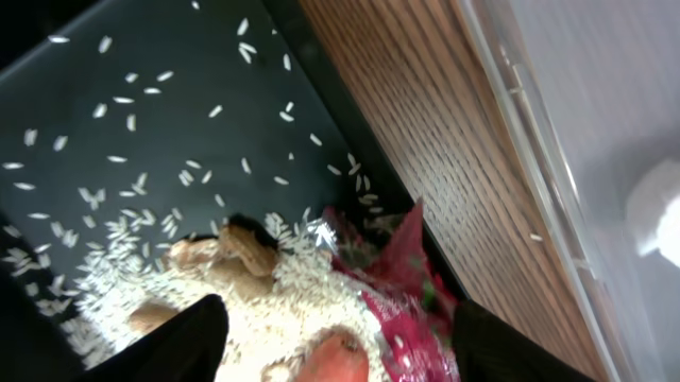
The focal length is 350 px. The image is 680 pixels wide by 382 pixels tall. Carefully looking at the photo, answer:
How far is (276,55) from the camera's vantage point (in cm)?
14.2

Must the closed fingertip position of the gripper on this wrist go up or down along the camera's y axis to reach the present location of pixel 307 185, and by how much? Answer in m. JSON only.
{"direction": "up", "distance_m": 0.037}

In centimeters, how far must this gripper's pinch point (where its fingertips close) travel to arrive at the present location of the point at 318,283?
6.2

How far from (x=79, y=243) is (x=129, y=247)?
24mm

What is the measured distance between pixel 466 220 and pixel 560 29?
0.087m

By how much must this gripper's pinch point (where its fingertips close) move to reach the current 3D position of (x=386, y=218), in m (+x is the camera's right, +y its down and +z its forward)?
(0.021, -0.022, 0.060)

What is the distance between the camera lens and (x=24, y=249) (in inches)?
6.25

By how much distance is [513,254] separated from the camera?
16.1cm

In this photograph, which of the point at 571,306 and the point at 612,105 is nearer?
the point at 612,105

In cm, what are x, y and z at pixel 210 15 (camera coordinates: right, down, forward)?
(-5.3, -7.2, 13.9)

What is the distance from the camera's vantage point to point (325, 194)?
0.153 meters

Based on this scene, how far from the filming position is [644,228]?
136 millimetres

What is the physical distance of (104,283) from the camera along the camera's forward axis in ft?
0.526

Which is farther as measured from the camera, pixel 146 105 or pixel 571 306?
pixel 571 306

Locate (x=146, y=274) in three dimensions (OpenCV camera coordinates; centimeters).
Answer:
(-9.1, 3.8, 15.9)

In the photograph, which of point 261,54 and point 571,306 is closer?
point 261,54

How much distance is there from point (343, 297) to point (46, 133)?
14.9 centimetres

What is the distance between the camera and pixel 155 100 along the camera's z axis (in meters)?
0.146

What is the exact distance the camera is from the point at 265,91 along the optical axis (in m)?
0.145

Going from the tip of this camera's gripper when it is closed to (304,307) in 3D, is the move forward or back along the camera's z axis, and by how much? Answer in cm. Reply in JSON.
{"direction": "forward", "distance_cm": 6.0}

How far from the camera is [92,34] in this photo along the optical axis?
14.1cm

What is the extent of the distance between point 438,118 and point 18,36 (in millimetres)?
177

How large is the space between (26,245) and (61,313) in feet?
0.118

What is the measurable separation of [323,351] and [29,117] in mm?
163

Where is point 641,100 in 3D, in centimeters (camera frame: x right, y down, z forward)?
(12.7, -3.9, 14.5)
